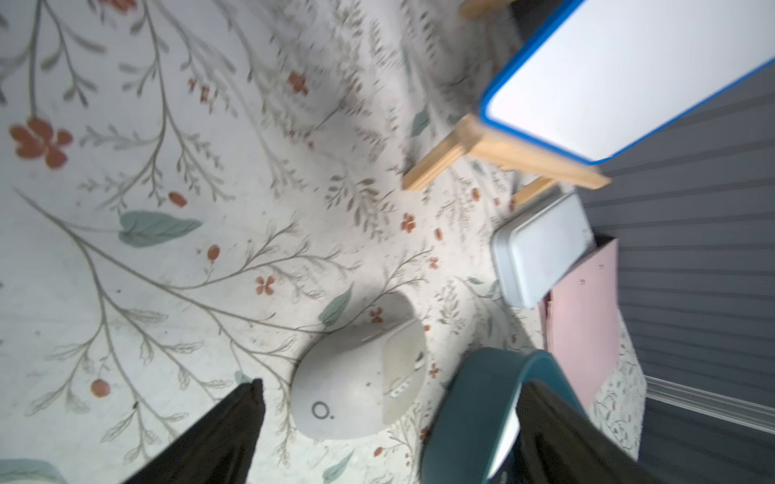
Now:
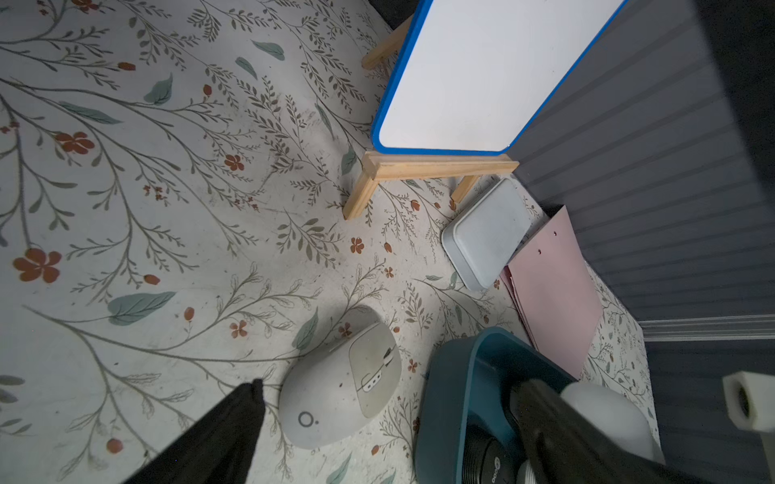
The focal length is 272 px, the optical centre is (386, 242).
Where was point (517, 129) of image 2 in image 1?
[628, 141]
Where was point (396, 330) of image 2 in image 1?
[426, 329]
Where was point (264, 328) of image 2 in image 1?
[293, 291]
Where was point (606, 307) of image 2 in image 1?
[621, 354]
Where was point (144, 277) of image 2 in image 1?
[169, 194]
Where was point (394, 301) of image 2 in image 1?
[431, 296]
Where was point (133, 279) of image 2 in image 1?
[155, 193]
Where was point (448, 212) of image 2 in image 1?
[506, 212]
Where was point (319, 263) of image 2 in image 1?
[366, 232]
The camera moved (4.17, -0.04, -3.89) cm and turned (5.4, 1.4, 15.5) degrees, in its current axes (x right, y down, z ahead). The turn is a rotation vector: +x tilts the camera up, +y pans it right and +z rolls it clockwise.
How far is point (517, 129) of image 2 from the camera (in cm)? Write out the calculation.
In image 1: (628, 141)
Lens distortion: small
Without the rotation = (628, 141) rotated by (-5.4, -1.4, -15.5) degrees = (577, 115)
Disparity in x = 577 - 517 = 60 px
Pixels from centre = 577 - 386 = 191 px
Depth = (focal length * move right - pixels from centre * move ahead) / disparity = (272 * 4.17 - 191 * (-3.89)) / 60 = (1134.24 - (-742.99)) / 60 = 1877.23 / 60 = 31.3 cm
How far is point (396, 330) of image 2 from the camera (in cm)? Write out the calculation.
In image 1: (426, 329)
Lens distortion: small
Without the rotation = (426, 329) rotated by (-5.4, -1.4, -15.5) degrees = (446, 344)
Disparity in x = 446 - 396 = 50 px
Pixels from centre = 446 - 386 = 60 px
Depth = (focal length * move right - pixels from centre * move ahead) / disparity = (272 * 4.17 - 60 * (-3.89)) / 50 = (1134.24 - (-233.4)) / 50 = 1367.64 / 50 = 27.4 cm
